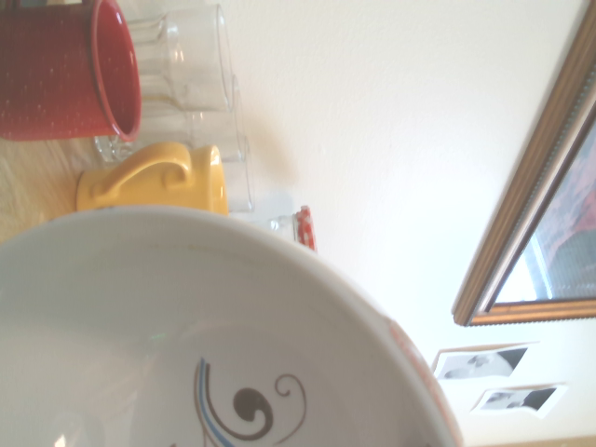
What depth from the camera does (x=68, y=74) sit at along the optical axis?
0.31 metres

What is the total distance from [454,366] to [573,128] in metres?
0.61

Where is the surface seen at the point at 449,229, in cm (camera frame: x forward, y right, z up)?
(80.9, 21.4, -1.6)

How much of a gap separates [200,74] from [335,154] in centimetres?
23.0

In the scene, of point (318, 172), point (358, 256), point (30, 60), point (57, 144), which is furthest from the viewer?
point (358, 256)

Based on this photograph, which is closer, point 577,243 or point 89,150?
point 89,150

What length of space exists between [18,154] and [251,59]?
0.877ft

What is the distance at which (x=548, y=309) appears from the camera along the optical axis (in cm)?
104.7

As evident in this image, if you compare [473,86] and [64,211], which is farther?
[473,86]

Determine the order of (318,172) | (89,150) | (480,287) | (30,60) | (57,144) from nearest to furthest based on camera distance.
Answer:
(30,60), (57,144), (89,150), (318,172), (480,287)

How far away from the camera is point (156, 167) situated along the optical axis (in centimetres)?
45.4

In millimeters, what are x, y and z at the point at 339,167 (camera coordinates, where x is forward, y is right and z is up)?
(686, 49, 62)

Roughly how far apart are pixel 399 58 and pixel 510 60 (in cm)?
12.9

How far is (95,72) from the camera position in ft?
1.00

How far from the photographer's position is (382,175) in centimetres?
70.9

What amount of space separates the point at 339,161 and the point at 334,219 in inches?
3.83

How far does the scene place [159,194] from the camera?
1.479 feet

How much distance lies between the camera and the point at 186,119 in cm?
53.0

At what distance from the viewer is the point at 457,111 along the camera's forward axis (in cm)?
66.1

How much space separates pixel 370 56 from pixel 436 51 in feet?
0.24

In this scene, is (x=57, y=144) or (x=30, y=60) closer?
(x=30, y=60)

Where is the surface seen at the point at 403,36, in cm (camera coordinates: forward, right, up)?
(57.9, 10.6, 18.5)

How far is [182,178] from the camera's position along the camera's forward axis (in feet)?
1.47
